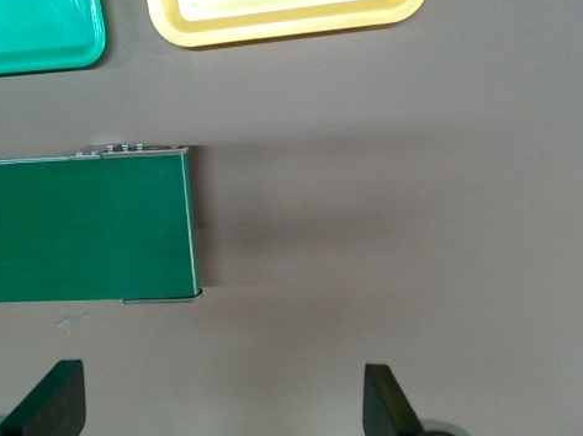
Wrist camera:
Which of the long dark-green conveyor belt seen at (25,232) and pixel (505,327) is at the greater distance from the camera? pixel (505,327)
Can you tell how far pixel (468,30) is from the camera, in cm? about 47.8 centimeters
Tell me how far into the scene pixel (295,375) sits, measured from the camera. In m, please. about 0.605 meters
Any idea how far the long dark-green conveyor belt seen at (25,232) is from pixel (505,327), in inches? about 21.7 inches
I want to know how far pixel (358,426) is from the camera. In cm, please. about 63.4 centimeters
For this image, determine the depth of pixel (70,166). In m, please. about 0.443 meters
